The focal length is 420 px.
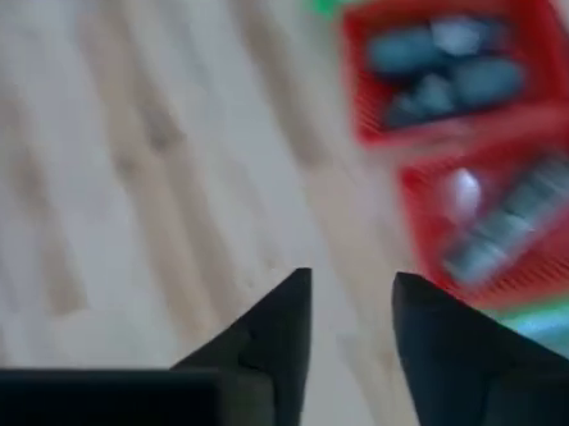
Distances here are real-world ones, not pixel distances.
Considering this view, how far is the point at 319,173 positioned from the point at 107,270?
9.68 inches

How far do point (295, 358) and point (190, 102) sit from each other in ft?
1.28

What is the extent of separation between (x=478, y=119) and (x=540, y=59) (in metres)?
0.07

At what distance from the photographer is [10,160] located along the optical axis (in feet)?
1.61

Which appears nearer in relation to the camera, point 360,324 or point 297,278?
point 297,278

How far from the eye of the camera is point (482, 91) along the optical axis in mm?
301

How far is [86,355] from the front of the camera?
447 millimetres

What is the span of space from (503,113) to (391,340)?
0.21 metres

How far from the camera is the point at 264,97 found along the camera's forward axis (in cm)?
40.1

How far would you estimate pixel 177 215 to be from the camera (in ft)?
1.39

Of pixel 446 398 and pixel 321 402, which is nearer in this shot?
pixel 446 398

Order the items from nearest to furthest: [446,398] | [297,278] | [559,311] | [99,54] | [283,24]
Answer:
[446,398] < [297,278] < [559,311] < [283,24] < [99,54]

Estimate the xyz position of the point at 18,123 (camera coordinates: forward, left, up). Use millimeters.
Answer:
(491, 301, 102)

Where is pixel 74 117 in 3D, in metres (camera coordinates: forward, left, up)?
(0.468, 0.227, 0.105)

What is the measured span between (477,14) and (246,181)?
0.24 m

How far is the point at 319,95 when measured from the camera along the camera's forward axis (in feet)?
1.26

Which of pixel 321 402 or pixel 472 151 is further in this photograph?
pixel 321 402

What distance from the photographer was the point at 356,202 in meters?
0.37

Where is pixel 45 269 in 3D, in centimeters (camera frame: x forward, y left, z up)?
(46.8, 25.9, -6.2)

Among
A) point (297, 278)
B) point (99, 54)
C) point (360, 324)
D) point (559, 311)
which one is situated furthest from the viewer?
point (99, 54)

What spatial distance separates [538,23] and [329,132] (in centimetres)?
18.4

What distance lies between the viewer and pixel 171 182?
427mm

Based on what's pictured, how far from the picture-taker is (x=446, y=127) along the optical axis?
0.32 m
